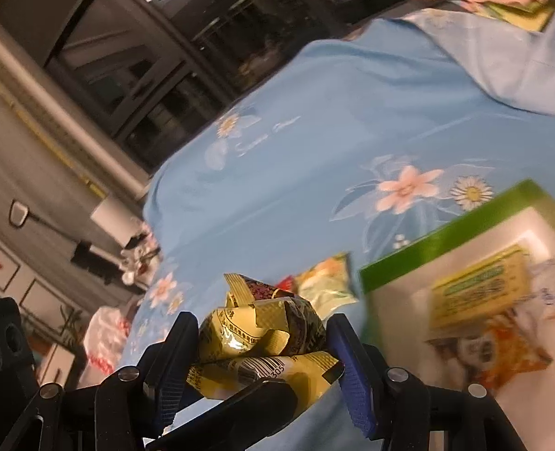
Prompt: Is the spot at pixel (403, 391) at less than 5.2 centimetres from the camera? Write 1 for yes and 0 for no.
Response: 0

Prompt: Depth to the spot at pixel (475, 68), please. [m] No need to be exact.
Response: The camera is 0.37 metres from the spot at pixel (475, 68).

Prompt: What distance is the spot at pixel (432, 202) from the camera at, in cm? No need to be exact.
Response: Somewhere near 33 centimetres.

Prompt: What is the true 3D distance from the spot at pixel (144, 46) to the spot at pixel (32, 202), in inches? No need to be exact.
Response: It's about 49 inches.

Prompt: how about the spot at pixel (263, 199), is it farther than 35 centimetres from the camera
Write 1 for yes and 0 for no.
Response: 1

